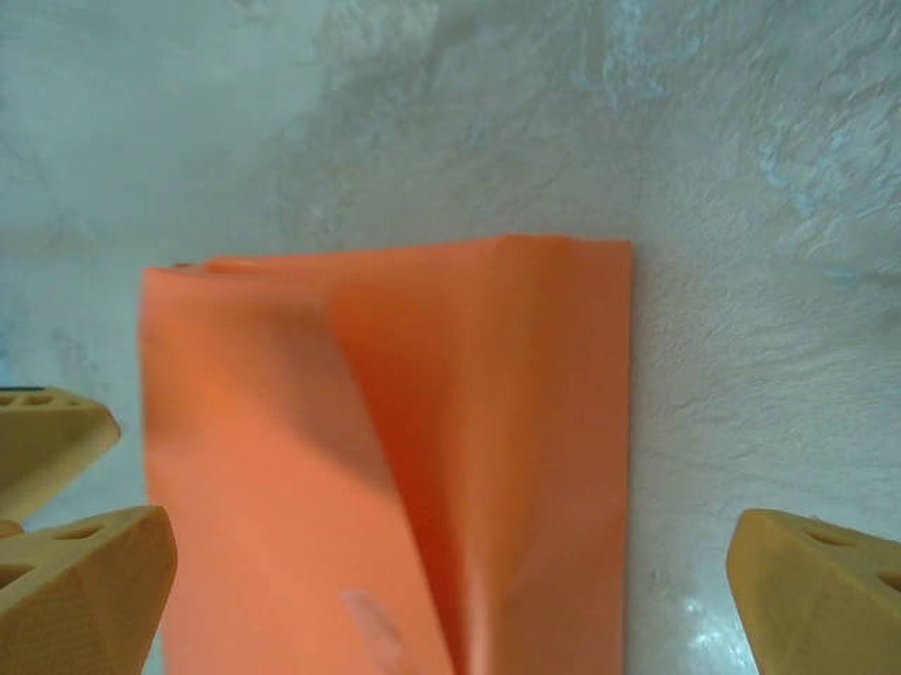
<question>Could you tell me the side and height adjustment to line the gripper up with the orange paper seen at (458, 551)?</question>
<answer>1 mm to the right, 14 mm down.</answer>
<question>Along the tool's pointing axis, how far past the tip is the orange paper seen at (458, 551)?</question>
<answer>9 mm.</answer>
